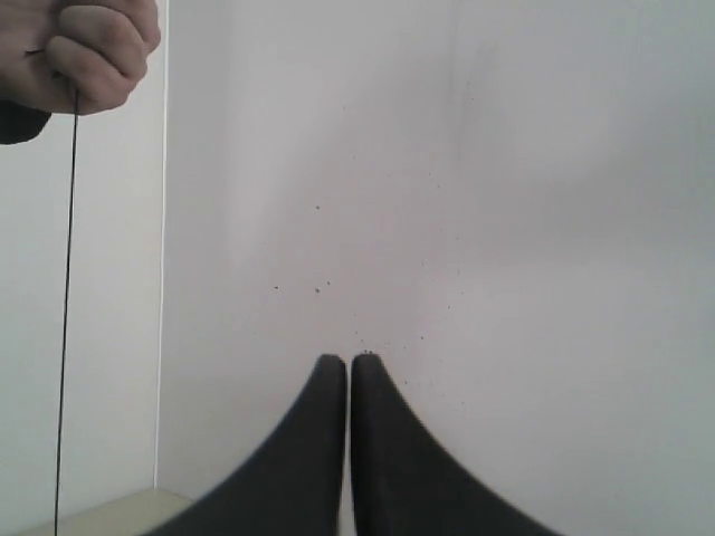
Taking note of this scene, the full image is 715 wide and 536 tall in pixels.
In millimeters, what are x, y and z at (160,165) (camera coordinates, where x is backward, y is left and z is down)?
(-1104, 391, -160)

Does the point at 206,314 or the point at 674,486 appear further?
the point at 206,314

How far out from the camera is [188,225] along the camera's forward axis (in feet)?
3.521

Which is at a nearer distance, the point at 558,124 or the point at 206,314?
the point at 558,124

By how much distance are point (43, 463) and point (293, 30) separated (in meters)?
0.828

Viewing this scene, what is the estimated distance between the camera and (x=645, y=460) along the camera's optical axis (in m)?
0.633

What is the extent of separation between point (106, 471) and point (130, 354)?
210 mm

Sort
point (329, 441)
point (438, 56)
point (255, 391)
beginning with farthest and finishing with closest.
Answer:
point (255, 391), point (438, 56), point (329, 441)

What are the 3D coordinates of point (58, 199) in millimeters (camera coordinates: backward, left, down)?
(-934, 500, -78)

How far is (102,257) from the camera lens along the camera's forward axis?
3.273 ft

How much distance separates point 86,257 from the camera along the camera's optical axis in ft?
3.192

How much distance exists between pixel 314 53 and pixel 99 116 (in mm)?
408

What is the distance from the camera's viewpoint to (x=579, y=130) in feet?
2.241

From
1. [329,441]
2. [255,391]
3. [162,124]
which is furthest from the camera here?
[162,124]

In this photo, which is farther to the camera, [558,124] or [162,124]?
[162,124]

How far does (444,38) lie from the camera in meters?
0.780

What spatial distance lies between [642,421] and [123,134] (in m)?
0.951

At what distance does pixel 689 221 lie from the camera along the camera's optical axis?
0.617m

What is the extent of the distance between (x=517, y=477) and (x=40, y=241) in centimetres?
80.8

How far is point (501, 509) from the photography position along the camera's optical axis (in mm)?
65

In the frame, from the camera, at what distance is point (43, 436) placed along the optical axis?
91.1 cm

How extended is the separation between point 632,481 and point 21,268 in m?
0.914

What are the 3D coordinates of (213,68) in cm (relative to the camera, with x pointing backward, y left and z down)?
(-103.5, 26.6, -33.1)
